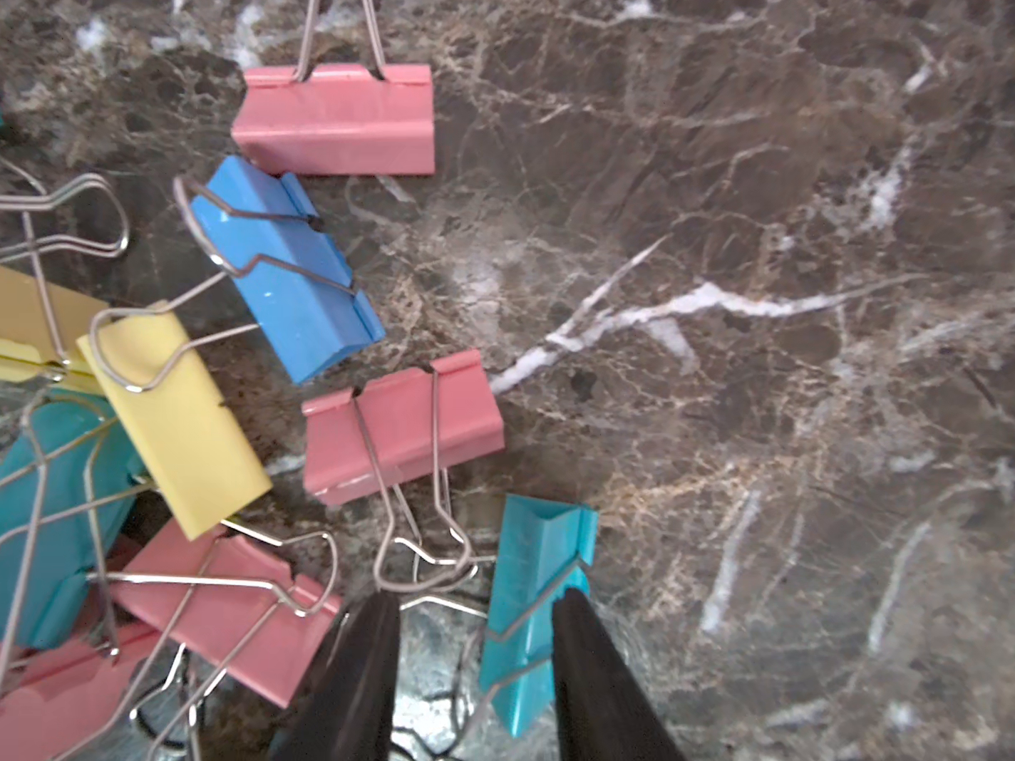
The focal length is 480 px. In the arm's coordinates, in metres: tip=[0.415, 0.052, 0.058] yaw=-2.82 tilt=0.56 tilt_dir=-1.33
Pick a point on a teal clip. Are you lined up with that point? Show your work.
Teal clip: pixel (534, 607)
Spot straight below the gripper: (464, 547)
Offset right in the image ≈ 0.018 m
Offset up in the image ≈ -0.009 m
Image right, in the arm's axes = (cos(yaw), sin(yaw)) = (cos(-2.82), sin(-2.82)) = (-0.949, -0.316)
Image up, in the arm's axes = (-sin(yaw), cos(yaw)) = (0.316, -0.949)
Move = offset right · image right + offset up · image up = 0.018 · (-0.949, -0.316) + (-0.009) · (0.316, -0.949) = (-0.020, 0.003) m
New position = tip + move = (0.415, 0.052) + (-0.020, 0.003) = (0.395, 0.055) m
Length of the move = √((-0.020)² + 0.003²) = 0.02022 m
Lined up (within 0.02 m)? 0.02022 ≥ 0.02, so no
